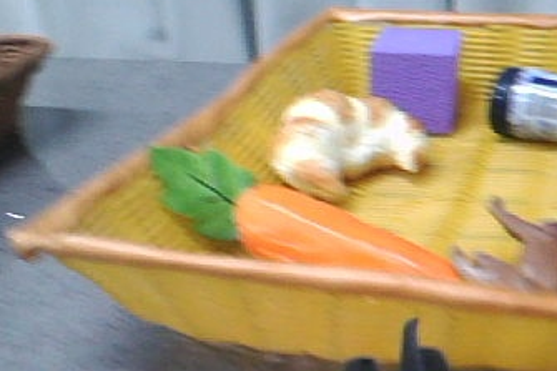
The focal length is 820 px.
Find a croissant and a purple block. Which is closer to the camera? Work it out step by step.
Croissant: pixel (336, 137), depth: about 50.4 cm
Purple block: pixel (413, 59), depth: about 55.6 cm
Comparison: 50.4 < 55.6
Closer to the camera: croissant
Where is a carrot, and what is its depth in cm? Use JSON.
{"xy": [283, 225], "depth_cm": 40.1}
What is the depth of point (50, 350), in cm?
38.6
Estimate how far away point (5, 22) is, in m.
0.852
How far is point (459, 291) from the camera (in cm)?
30.3
